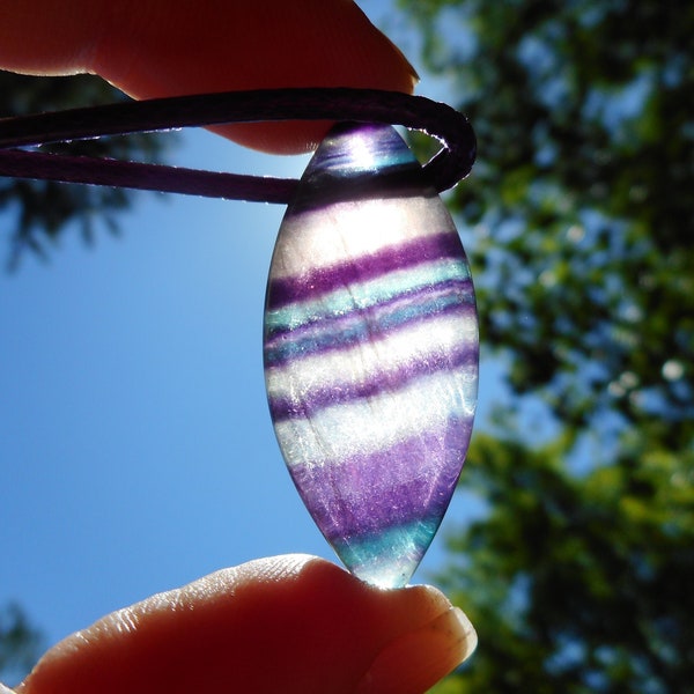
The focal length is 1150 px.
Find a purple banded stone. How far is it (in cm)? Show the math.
Position in the image: (371, 349)
Edge pixels: (361, 127), (382, 585)
Size in pixels = √((382 − 361)² + (585 − 127)²) = 458 px
Real size ≈ 4.2 cm
Depth = focal length × real size / size in pixels = 1150 × 4.2 / 458 = 10.5 cm
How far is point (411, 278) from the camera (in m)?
0.11
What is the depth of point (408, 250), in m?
0.11
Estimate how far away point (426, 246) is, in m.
0.11
